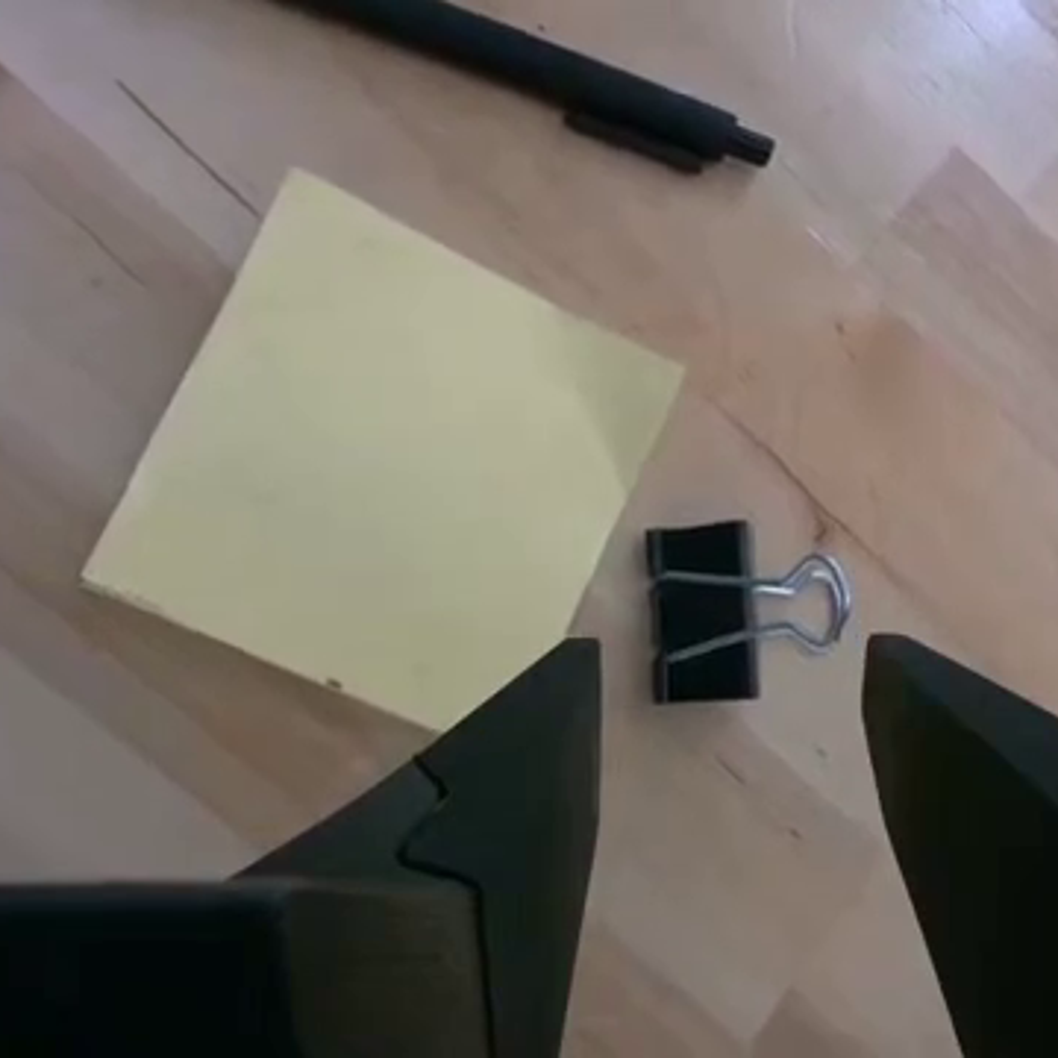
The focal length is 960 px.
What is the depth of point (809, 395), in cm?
19.9
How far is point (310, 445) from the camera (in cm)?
16.0
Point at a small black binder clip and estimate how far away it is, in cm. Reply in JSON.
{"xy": [709, 589], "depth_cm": 17.7}
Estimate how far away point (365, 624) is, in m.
0.161
